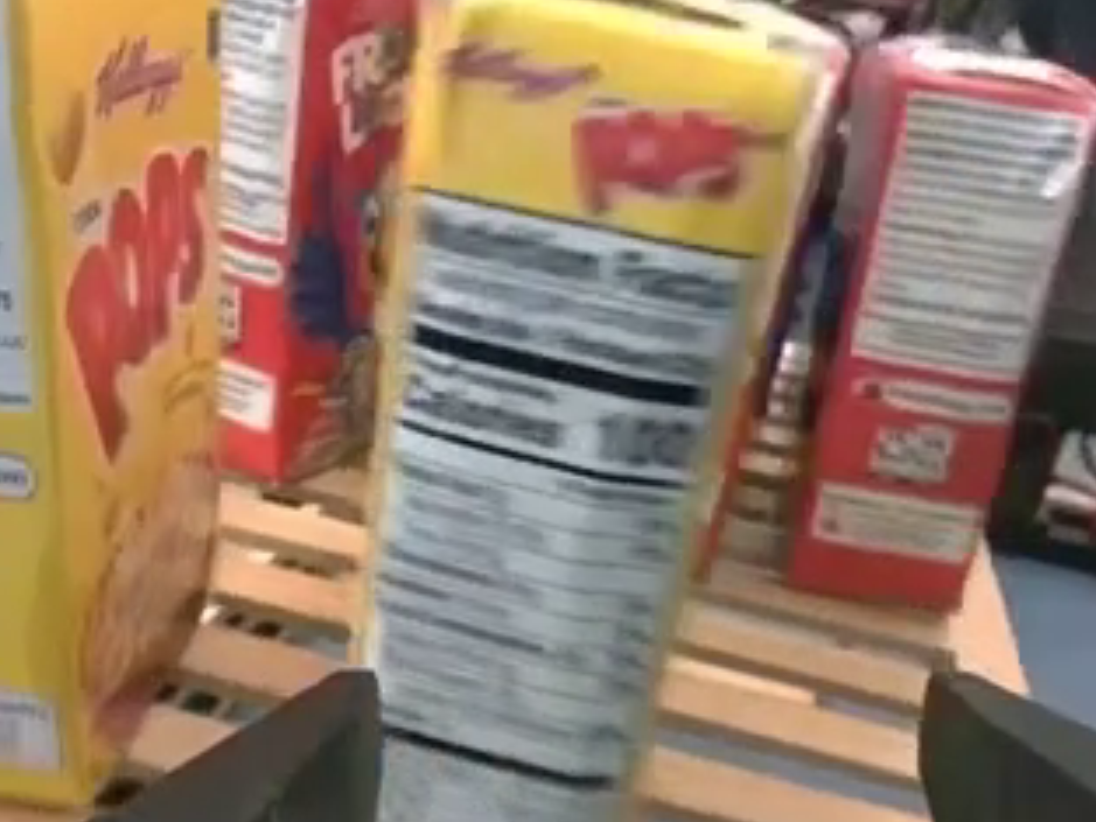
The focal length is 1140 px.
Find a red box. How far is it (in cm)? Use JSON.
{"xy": [975, 124], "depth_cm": 22.5}
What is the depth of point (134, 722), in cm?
19.4
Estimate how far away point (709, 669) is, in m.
0.243
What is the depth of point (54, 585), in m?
0.155
